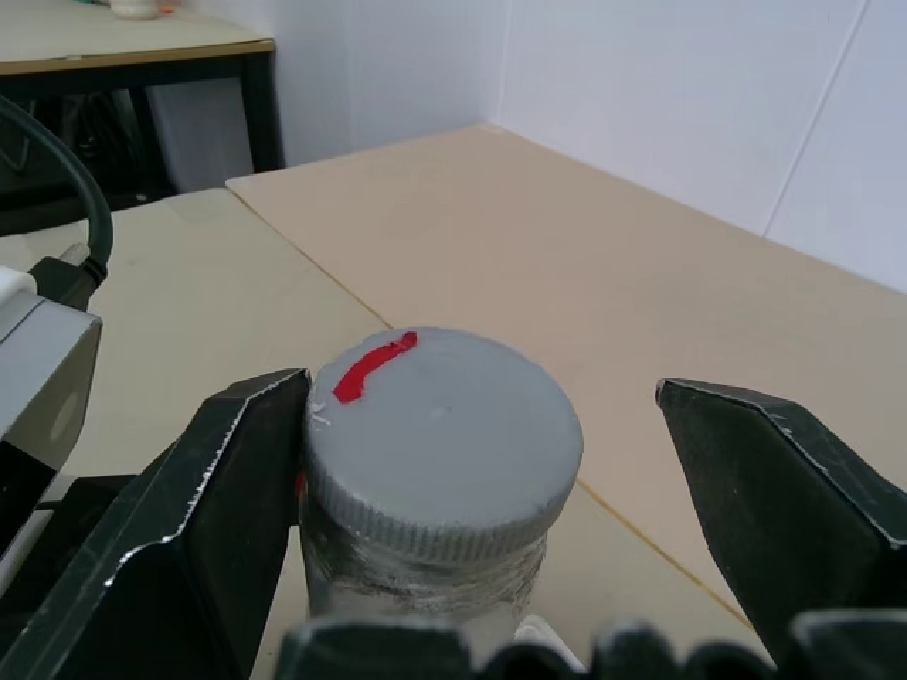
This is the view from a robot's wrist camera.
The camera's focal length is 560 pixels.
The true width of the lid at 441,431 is 4 centimetres.
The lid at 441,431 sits 8 centimetres from the camera.
